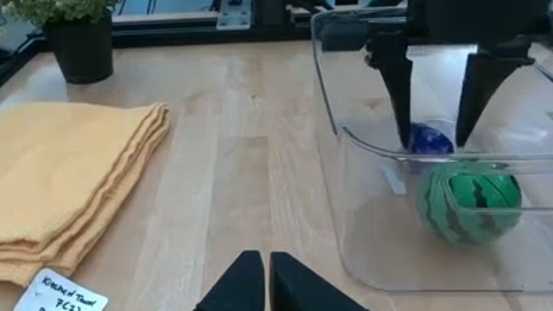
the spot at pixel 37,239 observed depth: 28 centimeters
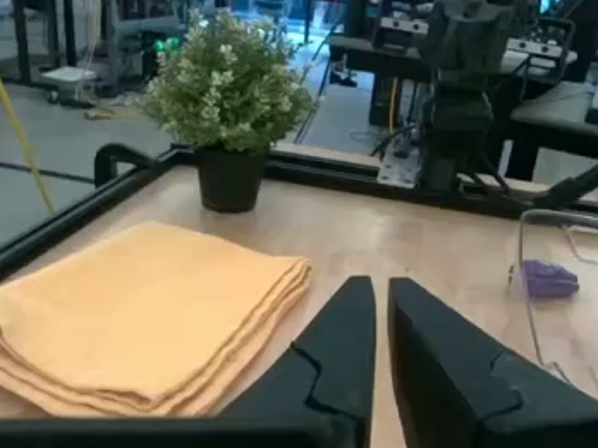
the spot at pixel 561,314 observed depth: 50 centimeters
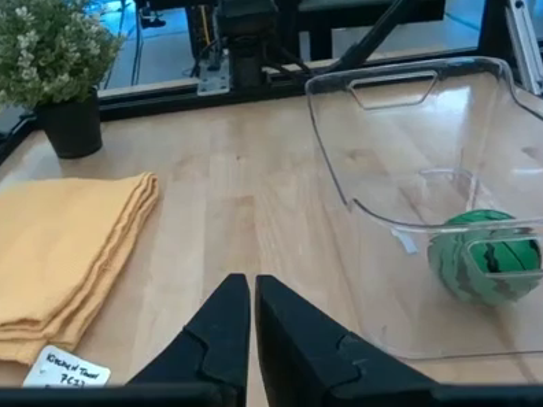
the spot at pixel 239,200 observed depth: 45 centimeters
